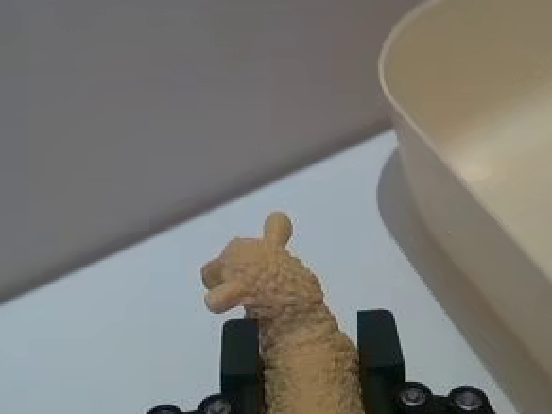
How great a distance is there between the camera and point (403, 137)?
0.872ft

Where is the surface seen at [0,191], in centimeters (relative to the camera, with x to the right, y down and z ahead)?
(-11.6, -0.6, 31.4)

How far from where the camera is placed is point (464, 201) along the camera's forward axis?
23.8cm

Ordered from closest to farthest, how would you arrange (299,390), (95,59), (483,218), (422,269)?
(299,390)
(483,218)
(95,59)
(422,269)

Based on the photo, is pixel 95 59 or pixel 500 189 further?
pixel 500 189

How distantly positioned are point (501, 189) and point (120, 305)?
0.578 feet

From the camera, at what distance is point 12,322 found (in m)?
0.34

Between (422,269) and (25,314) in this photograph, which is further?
(25,314)

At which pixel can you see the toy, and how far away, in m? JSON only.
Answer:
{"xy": [301, 390], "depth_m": 0.159}

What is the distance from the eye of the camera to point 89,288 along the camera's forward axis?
13.71 inches

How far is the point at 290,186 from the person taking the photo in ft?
1.20

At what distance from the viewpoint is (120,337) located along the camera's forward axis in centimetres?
32.5

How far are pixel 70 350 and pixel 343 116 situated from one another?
0.548 feet

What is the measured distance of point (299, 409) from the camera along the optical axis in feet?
0.51

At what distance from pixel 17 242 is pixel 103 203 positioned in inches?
1.64

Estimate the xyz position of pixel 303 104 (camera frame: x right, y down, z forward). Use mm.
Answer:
(13, -48, 350)

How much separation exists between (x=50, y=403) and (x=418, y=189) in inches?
6.84

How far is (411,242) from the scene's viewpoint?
1.066 ft
